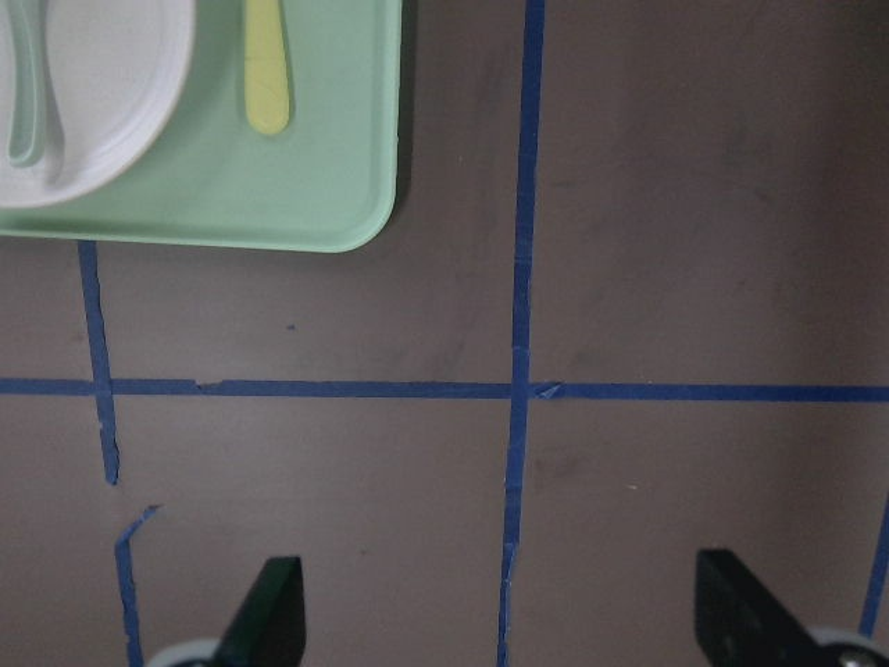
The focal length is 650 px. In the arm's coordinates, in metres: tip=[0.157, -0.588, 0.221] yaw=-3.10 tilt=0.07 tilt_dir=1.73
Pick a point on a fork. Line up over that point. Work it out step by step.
Fork: at (263, 71)
Going straight down, the gripper lands at: (467, 369)
Offset right in the image ≈ -0.103 m
Offset up in the image ≈ 0.164 m
Image right, in the arm's axes = (cos(yaw), sin(yaw)) = (cos(-3.10), sin(-3.10)) = (-0.999, -0.042)
Image up, in the arm's axes = (-sin(yaw), cos(yaw)) = (0.042, -0.999)
Move = offset right × image right + offset up × image up = -0.103 × (-0.999, -0.042) + 0.164 × (0.042, -0.999) = (0.110, -0.160) m
Goal = tip + move = (0.157, -0.588) + (0.110, -0.160) = (0.267, -0.748) m
Length of the move = √(0.110² + (-0.160)²) = 0.194 m
Lined up before the move (within 0.02 m)? 0.194 ≥ 0.02, so no
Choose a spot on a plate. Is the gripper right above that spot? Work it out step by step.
Plate: at (97, 82)
Going straight down, the gripper lands at: (467, 369)
Offset right in the image ≈ -0.188 m
Offset up in the image ≈ 0.160 m
Image right, in the arm's axes = (cos(yaw), sin(yaw)) = (cos(-3.10), sin(-3.10)) = (-0.999, -0.042)
Image up, in the arm's axes = (-sin(yaw), cos(yaw)) = (0.042, -0.999)
Move = offset right × image right + offset up × image up = -0.188 × (-0.999, -0.042) + 0.160 × (0.042, -0.999) = (0.195, -0.152) m
Goal = tip + move = (0.157, -0.588) + (0.195, -0.152) = (0.352, -0.740) m
Length of the move = √(0.195² + (-0.152)²) = 0.247 m
Lined up (within 0.02 m)? 0.247 ≥ 0.02, so no
